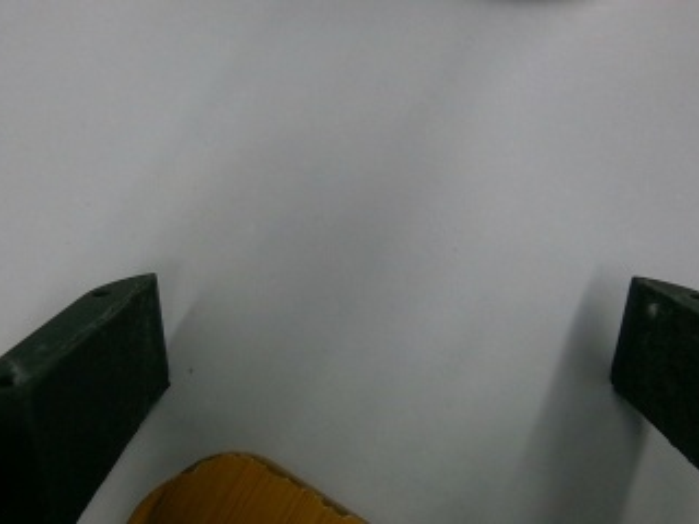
What's the distance from my viewpoint to the spot at pixel (682,175)?
10.9 cm
Estimate depth: the spot at pixel (20,64).
11.8 cm
Estimate depth: the spot at pixel (488,328).
9.9 cm
Compute the depth of the spot at pixel (365,193) in camera coordinates.
10.8 cm
